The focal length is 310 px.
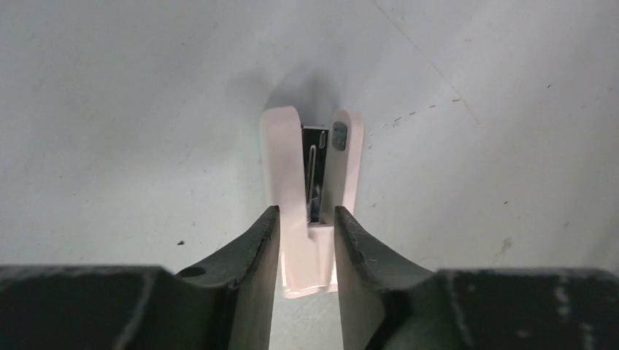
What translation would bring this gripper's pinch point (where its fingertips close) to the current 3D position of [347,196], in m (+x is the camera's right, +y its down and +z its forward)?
(0.021, -0.007, 0.016)

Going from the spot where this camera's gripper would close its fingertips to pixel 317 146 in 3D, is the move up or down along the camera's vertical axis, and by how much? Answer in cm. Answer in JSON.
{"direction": "up", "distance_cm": 3.3}

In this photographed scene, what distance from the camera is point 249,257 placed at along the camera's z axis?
0.285 ft

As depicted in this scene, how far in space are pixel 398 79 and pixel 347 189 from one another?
0.08 m

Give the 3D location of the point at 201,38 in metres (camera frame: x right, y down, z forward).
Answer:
(-0.053, -0.066, 0.150)

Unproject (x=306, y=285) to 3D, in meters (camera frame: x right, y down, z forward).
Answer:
(-0.003, 0.059, 0.168)

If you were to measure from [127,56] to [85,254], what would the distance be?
0.10 metres

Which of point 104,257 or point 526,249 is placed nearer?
point 104,257

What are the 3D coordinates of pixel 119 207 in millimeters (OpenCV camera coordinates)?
(-96, 16, 156)

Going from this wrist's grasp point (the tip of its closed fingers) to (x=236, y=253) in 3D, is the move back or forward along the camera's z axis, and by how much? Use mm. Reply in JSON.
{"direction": "back", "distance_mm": 60}

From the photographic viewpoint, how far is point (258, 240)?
10.0 cm

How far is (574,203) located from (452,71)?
18.7cm

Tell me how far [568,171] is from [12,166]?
37.4cm

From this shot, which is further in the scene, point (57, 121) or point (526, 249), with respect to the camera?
point (526, 249)

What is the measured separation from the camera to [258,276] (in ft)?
0.26

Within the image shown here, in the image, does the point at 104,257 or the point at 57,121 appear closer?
the point at 57,121

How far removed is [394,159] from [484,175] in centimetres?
8.2

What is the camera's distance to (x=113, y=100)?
144mm

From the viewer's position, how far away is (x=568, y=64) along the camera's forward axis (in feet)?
0.77

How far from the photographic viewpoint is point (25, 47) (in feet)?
0.42

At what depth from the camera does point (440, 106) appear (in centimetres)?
20.5

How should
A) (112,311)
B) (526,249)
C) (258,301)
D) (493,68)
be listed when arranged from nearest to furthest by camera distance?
(112,311) → (258,301) → (493,68) → (526,249)

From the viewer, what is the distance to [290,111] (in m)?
0.15

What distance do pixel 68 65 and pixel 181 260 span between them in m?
0.11

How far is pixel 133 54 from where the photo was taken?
0.14 meters

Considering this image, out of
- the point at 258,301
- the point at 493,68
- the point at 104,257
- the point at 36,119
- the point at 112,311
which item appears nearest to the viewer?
the point at 112,311

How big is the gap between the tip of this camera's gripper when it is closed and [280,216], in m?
0.01
